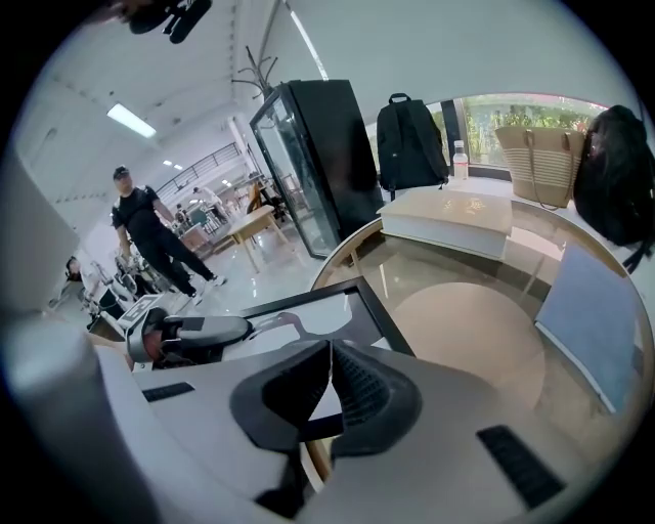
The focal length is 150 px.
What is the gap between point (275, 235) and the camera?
7.460ft

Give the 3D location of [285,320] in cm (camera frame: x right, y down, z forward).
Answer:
(-5.5, 6.8, 17.3)

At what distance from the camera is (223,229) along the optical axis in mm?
3306

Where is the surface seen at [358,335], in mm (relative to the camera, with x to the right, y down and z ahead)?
(28, 74, 151)

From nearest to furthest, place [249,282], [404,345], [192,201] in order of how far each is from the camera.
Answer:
1. [404,345]
2. [249,282]
3. [192,201]

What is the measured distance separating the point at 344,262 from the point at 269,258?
5.034 ft

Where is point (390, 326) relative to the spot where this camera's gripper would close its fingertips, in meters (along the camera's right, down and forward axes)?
(0.068, 0.013, 0.044)

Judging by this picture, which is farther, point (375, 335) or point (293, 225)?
point (293, 225)

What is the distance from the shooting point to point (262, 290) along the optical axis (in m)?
1.22

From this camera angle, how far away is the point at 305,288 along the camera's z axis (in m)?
1.04

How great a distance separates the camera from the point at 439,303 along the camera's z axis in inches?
16.17

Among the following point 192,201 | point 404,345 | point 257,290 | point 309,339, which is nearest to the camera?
point 404,345

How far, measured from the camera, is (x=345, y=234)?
923 mm

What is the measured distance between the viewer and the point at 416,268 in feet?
1.36

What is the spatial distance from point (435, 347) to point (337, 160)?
890mm

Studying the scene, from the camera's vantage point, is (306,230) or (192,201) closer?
(306,230)

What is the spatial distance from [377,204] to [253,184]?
7.202 ft

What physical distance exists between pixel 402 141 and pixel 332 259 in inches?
30.60

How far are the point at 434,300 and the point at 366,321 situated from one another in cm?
38.7

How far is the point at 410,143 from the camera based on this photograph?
2.003ft

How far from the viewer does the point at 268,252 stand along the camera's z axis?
72.69 inches

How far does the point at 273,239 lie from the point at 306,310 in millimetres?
2152

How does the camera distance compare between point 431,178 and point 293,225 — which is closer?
point 431,178

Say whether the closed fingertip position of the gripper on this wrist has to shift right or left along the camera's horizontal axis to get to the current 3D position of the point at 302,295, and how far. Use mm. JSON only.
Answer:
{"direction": "left", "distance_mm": 32}

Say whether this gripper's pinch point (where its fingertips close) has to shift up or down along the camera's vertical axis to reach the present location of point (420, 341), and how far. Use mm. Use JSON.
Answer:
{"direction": "down", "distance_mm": 151}

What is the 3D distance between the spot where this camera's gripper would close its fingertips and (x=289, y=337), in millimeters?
69

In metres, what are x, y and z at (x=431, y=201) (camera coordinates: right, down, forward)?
(0.194, -0.123, 0.261)
